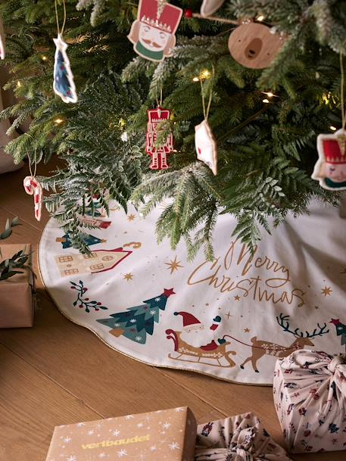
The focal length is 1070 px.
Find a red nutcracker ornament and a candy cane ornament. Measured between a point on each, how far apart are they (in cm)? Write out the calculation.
Red nutcracker ornament: at (154, 136), depth ~ 170.0 cm
Candy cane ornament: at (35, 192), depth ~ 191.9 cm
Offset in the image plane ~ 23.1 cm
Depth offset = 191.9 - 170.0 = 21.9 cm
Straight-line distance = sqrt(offset in the image plane**2 + depth offset**2) = sqrt(23.1**2 + 21.9**2) = 31.8 cm
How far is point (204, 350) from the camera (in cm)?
187.3
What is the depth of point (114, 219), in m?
2.179
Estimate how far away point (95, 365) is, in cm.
186.4
